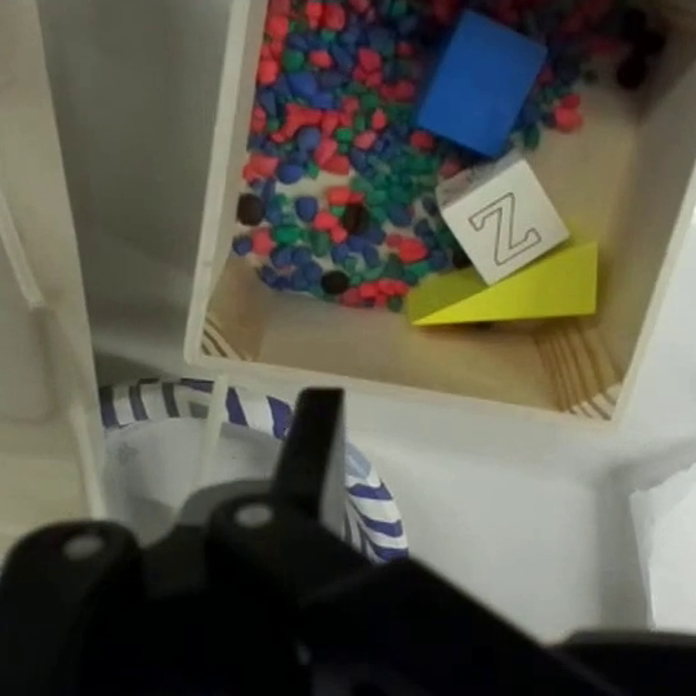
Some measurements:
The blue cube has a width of 3.1 centimeters.
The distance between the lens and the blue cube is 27.8 centimeters.
